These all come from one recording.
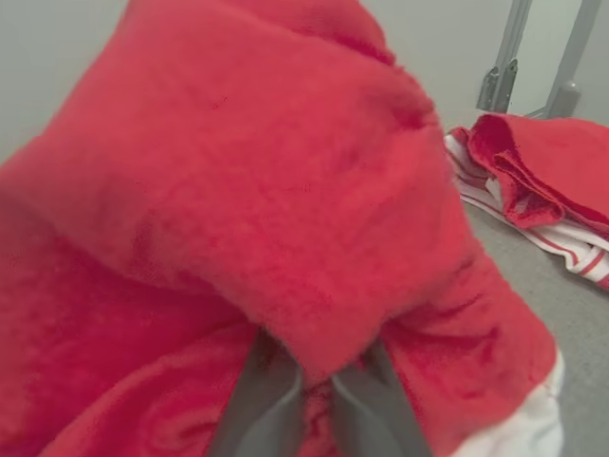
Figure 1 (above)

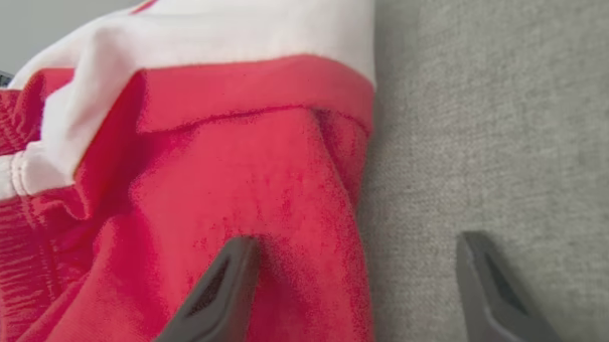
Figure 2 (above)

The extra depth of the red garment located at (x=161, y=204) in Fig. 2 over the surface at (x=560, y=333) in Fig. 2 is 68 millimeters.
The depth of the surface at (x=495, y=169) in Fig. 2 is 84 millimeters.
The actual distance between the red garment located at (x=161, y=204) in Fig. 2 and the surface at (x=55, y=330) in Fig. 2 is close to 41 millimeters.
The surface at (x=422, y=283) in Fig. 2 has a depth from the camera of 89 millimeters.
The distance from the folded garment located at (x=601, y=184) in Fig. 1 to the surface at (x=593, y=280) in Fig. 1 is 96 millimeters.
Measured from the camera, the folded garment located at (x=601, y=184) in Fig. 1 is 365 millimeters away.
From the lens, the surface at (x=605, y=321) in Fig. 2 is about 64 millimeters away.
